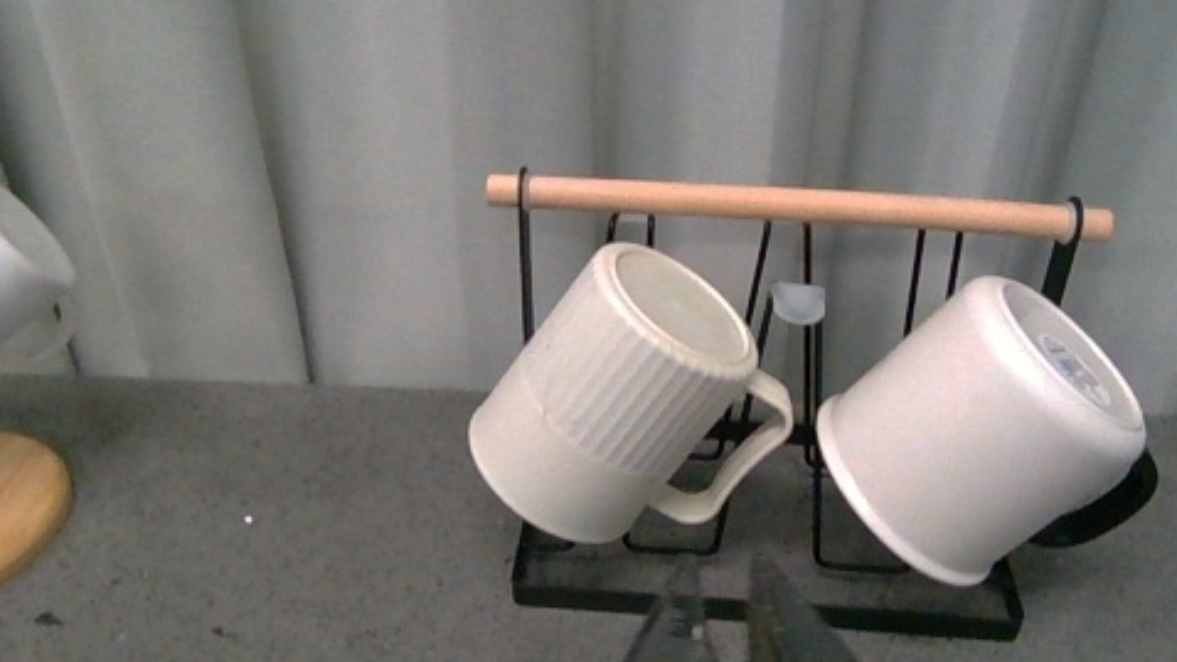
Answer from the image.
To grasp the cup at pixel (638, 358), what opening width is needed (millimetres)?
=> 114 mm
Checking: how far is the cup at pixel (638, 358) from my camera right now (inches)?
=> 13.6 in
